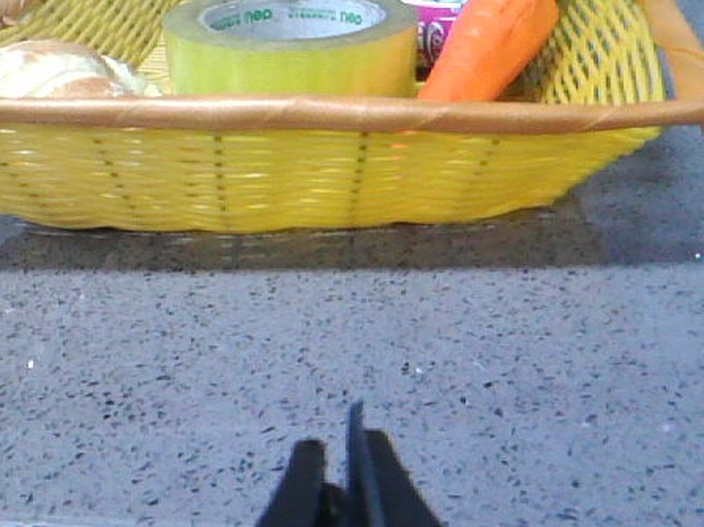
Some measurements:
tape (x, y):
288,41
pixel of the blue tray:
not in frame
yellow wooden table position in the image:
yellow wooden table not found
left/right shift for the yellow basket at 269,174:
left by 24 mm
